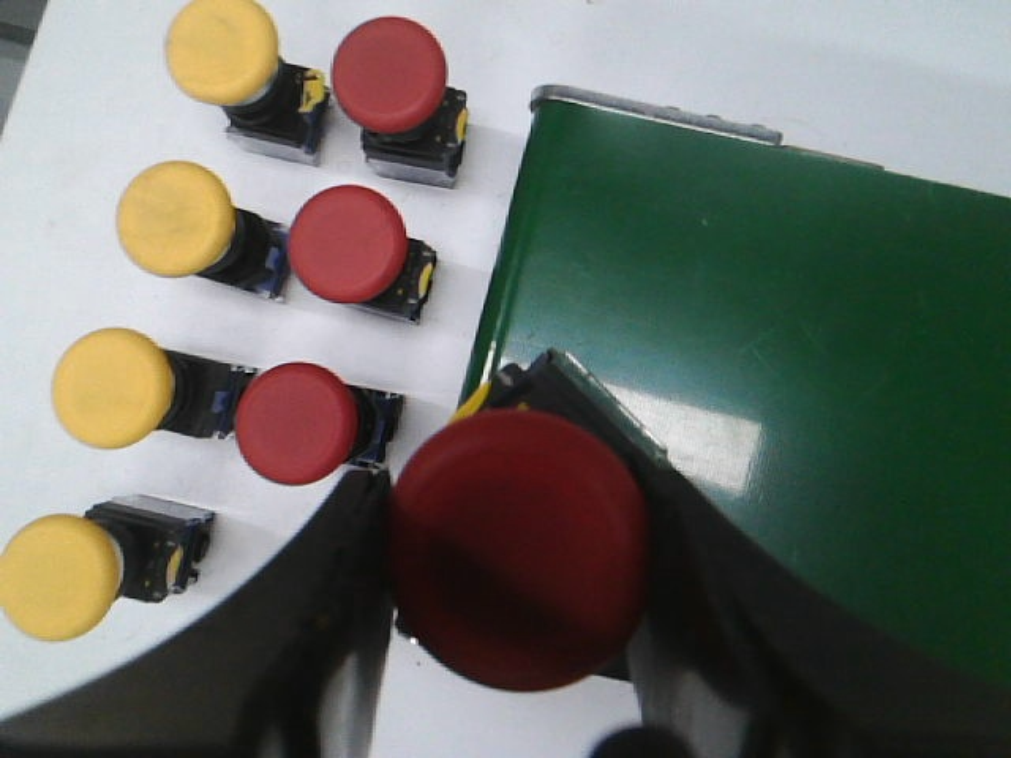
Tell me if the red button would slide into a 2 cm opening without touching the sides.
A. No B. Yes
A. No
Which of the green belt and the red button is at the greater distance from the camera?
A. the red button B. the green belt
B. the green belt
